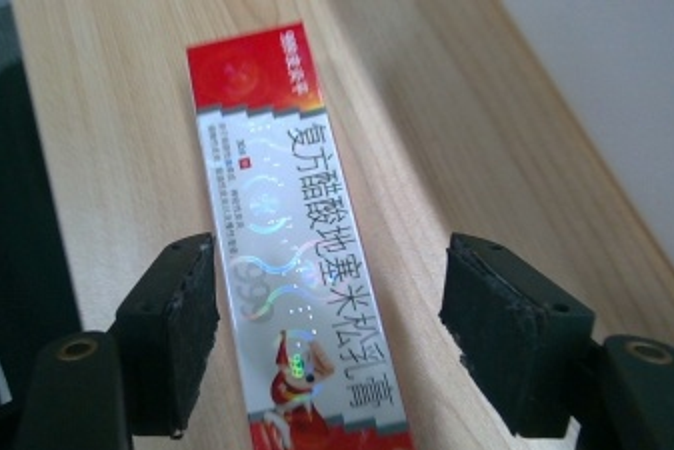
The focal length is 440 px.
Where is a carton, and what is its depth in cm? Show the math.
Location: (287, 171)
Edge pixels: (224, 281), (363, 250)
Span in pixels = sqrt((363 - 224)**2 + (281 - 250)**2) = 142 px
Actual span ~ 3.9 cm
Distance from the camera = focal length * actual span / span in pixels = 440 * 3.9 / 142 = 12.1 cm
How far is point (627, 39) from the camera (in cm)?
15.3
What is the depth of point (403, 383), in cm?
13.3
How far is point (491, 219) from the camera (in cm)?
14.2
